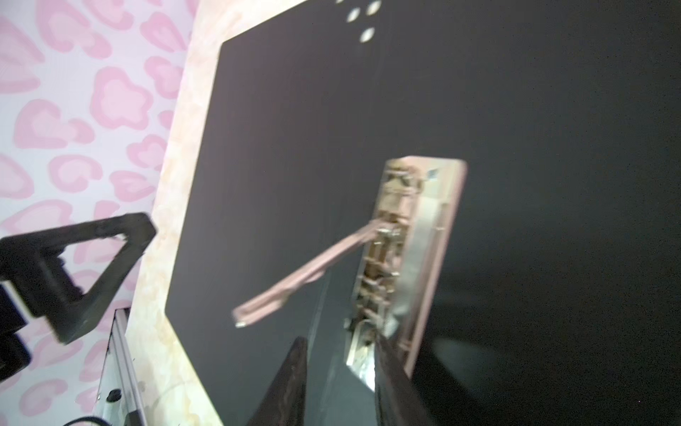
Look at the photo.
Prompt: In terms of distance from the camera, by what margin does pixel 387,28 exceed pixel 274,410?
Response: Roughly 6.8 centimeters.

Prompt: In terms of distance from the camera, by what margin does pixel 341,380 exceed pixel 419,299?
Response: Roughly 2.1 centimeters.

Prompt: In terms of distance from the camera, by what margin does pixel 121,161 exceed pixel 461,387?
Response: Roughly 32.2 centimeters.

